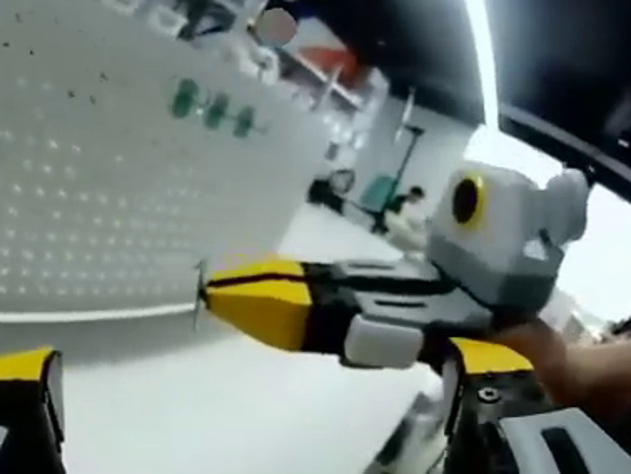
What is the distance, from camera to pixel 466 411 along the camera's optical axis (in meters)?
0.077

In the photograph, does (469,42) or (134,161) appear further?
(469,42)

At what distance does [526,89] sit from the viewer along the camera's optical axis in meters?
3.494

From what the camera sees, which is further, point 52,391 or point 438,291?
point 438,291

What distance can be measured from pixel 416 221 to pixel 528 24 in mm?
2337

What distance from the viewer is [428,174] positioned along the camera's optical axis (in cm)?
503.9

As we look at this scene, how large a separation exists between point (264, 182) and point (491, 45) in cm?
323.4

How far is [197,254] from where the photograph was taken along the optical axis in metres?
0.504

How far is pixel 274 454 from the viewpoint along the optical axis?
0.368 metres

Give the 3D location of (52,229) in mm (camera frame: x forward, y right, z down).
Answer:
(300, -274, 1)

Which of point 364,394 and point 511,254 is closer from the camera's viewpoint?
point 511,254

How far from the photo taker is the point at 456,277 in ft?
0.585

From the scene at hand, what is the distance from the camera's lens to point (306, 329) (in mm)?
148

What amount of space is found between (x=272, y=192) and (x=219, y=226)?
10.9cm

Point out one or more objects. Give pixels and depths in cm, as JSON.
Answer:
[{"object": "white desk", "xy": [211, 446], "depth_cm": 33.5}]

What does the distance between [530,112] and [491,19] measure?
6.485 feet

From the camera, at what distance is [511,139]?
15.130ft

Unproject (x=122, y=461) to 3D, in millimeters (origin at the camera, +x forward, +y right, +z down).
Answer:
(254, -167, 226)
